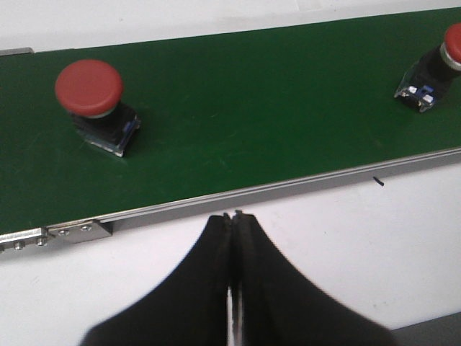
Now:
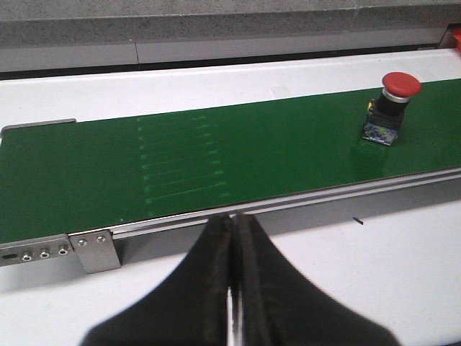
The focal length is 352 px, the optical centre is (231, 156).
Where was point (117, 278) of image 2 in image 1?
[109, 248]
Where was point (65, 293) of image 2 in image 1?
[52, 265]
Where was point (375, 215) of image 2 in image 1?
[399, 174]
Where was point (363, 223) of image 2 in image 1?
[384, 184]
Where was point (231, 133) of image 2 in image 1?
[243, 77]
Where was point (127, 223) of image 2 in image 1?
[115, 212]
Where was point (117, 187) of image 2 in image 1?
[99, 159]
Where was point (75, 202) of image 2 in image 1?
[48, 180]
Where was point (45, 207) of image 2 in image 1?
[10, 188]
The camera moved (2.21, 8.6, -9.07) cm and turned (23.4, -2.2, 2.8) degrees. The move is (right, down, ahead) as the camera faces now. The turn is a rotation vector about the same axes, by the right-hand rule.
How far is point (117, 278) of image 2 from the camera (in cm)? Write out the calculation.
Match in image 1: (109, 248)
Lens distortion: small
With the camera's turn undone = (109, 248) rotated by (-23.4, 2.2, -2.8) degrees = (108, 436)
Parallax in y = 436 − 278 = 158 px
Pixels from centre = 436 − 156 = 280 px
Depth = (focal length × move down − pixels from centre × move ahead) ÷ parallax = (352 × 8.6 − 280 × (-9.07)) ÷ 158 = (3027.2 − (-2539.6)) ÷ 158 = 5566.8 ÷ 158 = 35.2 cm
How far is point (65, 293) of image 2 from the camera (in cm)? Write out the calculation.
Match in image 1: (52, 265)
Lens distortion: small
With the camera's turn undone = (52, 265) rotated by (-23.4, 2.2, -2.8) degrees = (36, 464)
Parallax in y = 464 − 293 = 171 px
Pixels from centre = 464 − 156 = 308 px
Depth = (focal length × move down − pixels from centre × move ahead) ÷ parallax = (352 × 8.6 − 308 × (-9.07)) ÷ 171 = (3027.2 − (-2793.56)) ÷ 171 = 5820.76 ÷ 171 = 34.0 cm
